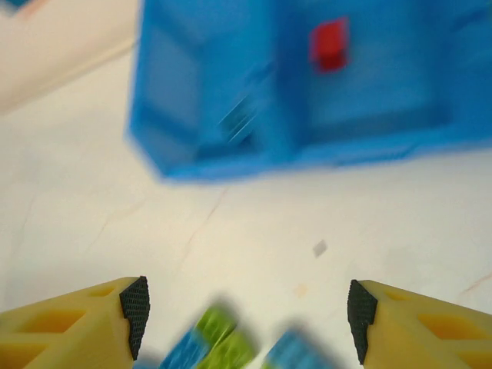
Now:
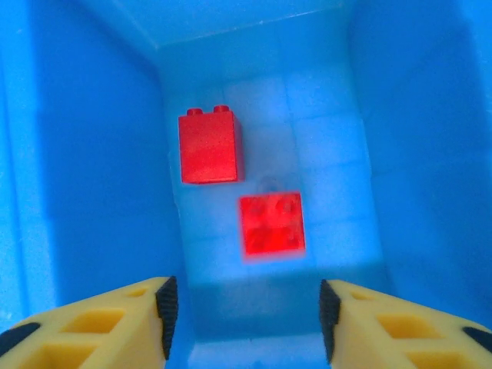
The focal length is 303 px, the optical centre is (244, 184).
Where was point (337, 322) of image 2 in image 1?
on the gripper
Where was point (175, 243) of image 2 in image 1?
[301, 96]
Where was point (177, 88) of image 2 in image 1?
[309, 26]
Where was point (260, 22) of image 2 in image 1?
out of view
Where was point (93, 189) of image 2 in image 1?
[277, 31]
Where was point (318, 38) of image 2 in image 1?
out of view
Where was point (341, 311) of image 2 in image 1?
on the gripper
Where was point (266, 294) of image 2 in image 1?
[351, 127]
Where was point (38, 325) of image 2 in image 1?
on the gripper
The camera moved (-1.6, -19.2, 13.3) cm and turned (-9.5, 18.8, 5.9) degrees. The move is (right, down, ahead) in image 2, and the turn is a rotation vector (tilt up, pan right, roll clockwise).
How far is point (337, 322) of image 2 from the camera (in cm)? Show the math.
Match in image 1: it moves with the camera, so can't triangulate
Depth ≈ 7.8 cm
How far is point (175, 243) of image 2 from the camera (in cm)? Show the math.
Match in image 1: (301, 96)
Lens distortion: small
With the camera's turn undone = (301, 96) rotated by (9.5, -18.8, -5.9) degrees = (188, 38)
Parallax in y = 38 − 243 = -205 px
Pixels from centre = 38 − 184 = -146 px
Depth = (focal length × move down − pixels from centre × move ahead) / parallax = (303 × (-19.2) − (-146) × 13.3) / (-205) = (-5817.6 − (-1941.8)) / (-205) = -3875.8 / (-205) = 18.9 cm
